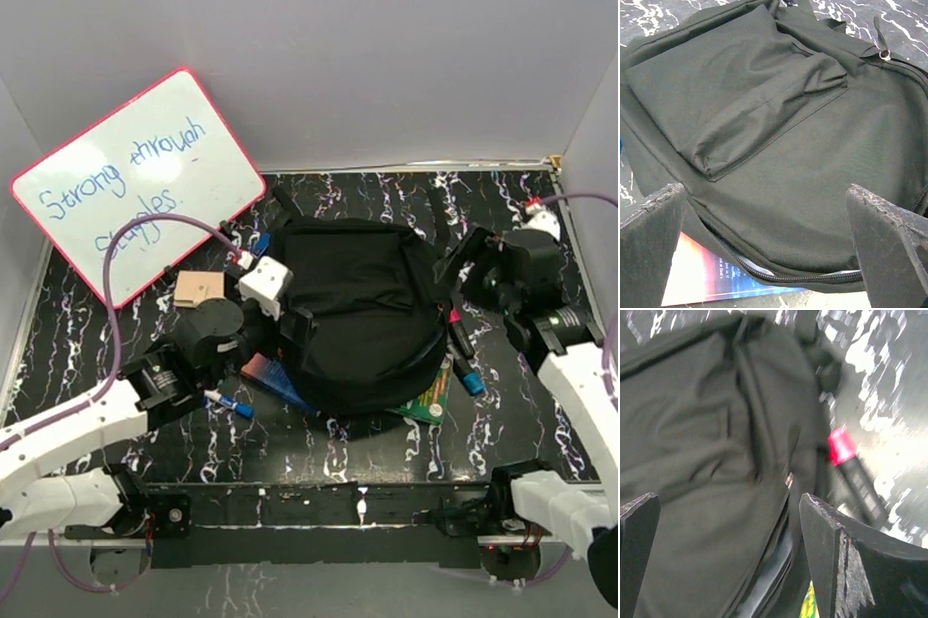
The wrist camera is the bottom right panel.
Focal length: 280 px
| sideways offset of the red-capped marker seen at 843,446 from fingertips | Right 11.9 cm |
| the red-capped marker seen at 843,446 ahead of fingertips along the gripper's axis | 13.0 cm |
